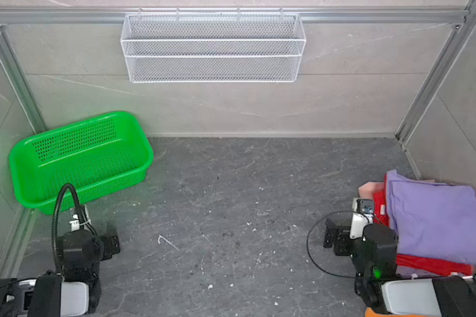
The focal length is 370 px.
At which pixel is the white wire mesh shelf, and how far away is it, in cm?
(272, 57), 100.5 cm
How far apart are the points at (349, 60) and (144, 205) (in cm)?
70.6
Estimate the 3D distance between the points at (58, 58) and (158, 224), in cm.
53.6
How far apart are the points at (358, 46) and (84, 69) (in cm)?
76.4
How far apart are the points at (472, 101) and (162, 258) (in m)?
0.894
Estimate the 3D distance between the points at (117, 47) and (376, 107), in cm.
81.1
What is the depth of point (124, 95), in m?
1.140
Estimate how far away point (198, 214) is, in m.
1.041
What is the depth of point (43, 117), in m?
1.195
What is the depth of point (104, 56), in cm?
103.6
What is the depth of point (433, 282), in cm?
52.0
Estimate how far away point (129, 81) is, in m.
0.955
